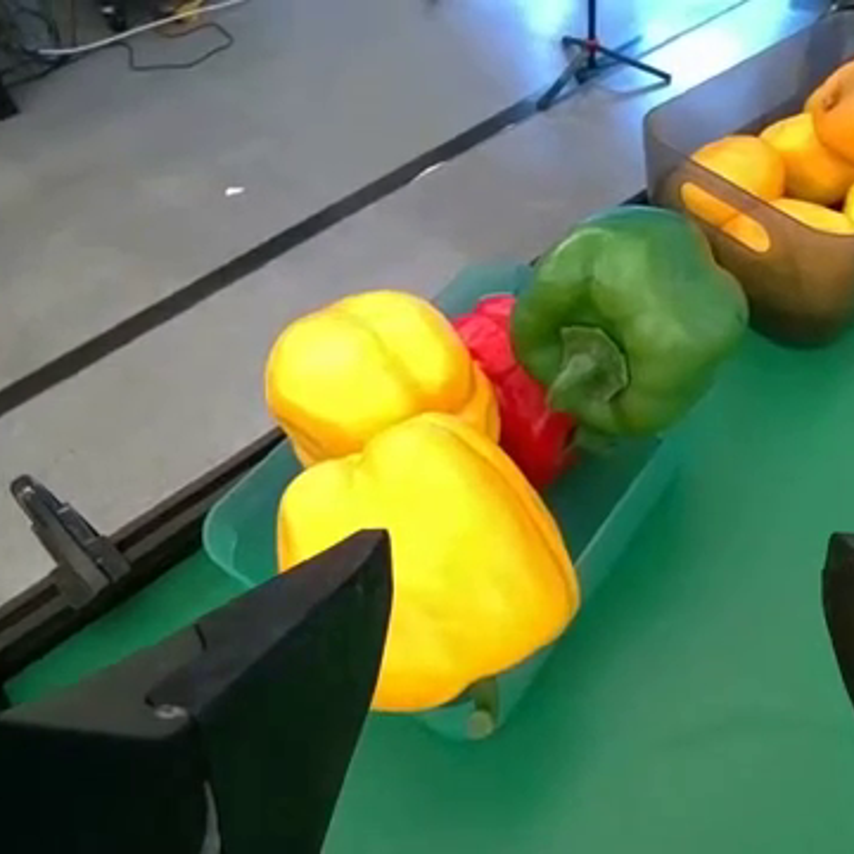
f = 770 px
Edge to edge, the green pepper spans 7.2 centimeters.
